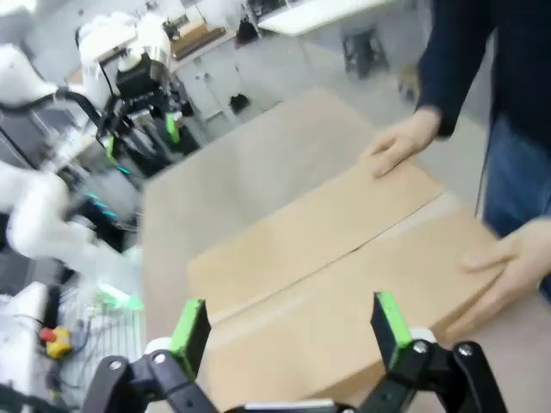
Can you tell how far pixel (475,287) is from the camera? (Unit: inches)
I'd say 10.3in.
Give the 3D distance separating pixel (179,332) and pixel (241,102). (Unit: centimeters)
283.4cm or so.
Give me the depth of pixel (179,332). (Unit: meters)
Somewhere near 0.124m.
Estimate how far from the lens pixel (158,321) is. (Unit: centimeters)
Its depth is about 51.1cm.
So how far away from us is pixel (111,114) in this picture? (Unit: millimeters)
The depth is 415mm.
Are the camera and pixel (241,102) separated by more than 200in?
nope
